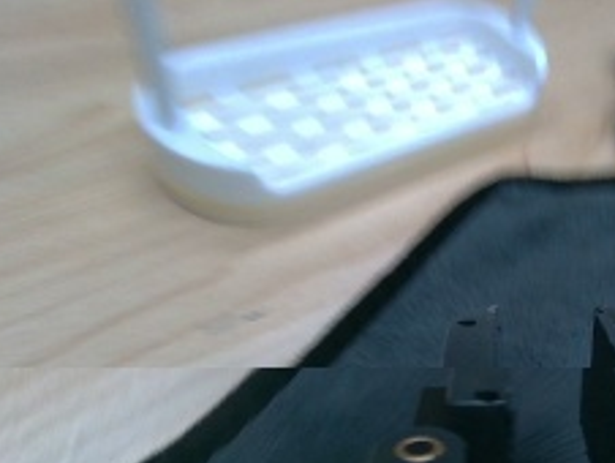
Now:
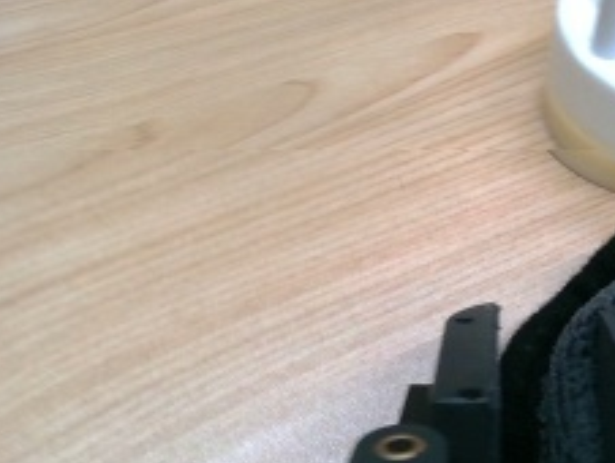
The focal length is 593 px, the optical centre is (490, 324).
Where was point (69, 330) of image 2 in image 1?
out of view
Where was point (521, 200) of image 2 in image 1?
[132, 229]
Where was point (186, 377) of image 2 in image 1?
out of view
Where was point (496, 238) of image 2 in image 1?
[107, 257]
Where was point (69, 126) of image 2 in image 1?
out of view
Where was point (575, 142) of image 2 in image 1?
[172, 186]
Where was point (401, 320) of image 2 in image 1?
[19, 318]
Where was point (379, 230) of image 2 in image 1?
[9, 256]
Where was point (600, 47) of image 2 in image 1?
[167, 122]
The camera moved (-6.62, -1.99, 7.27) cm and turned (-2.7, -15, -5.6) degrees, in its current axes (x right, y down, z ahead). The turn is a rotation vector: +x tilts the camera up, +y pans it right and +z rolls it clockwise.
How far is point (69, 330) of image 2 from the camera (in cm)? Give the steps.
Same point in image 1: out of view, so can't triangulate
Depth: about 11.6 cm
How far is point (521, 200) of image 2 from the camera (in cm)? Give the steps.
Same point in image 1: (132, 229)
Lens distortion: small
With the camera's turn undone = (132, 229) rotated by (2.7, 15, 5.6) degrees = (327, 188)
Disparity in x = 327 - 521 = -194 px
Pixels from centre = 327 - 490 = -163 px
Depth = (focal length * move right - pixels from centre * move ahead) / disparity = (593 * (-6.62) - (-163) * 7.27) / (-194) = (-3925.66 - (-1185.01)) / (-194) = -2740.65 / (-194) = 14.1 cm
